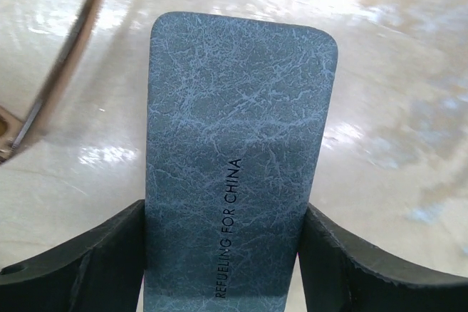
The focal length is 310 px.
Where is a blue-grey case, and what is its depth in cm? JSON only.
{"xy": [241, 71], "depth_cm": 10.6}
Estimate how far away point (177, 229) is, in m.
0.123
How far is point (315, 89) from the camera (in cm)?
10.8
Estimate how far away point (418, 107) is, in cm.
16.1
